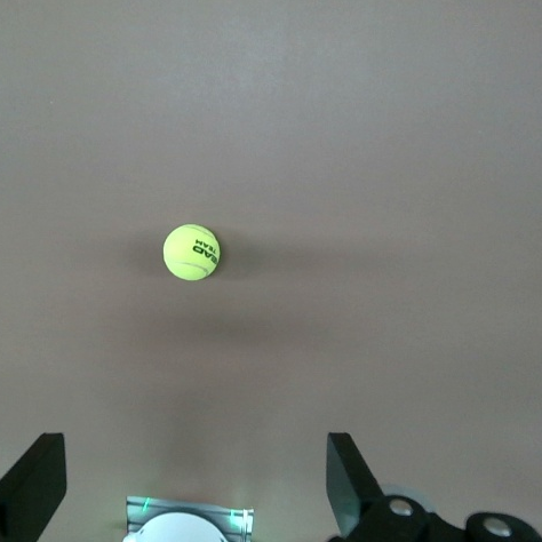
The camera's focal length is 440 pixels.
Would you say the tennis ball at (192, 245) is wider than 4.7 centimeters? Reply YES or NO.
=> YES
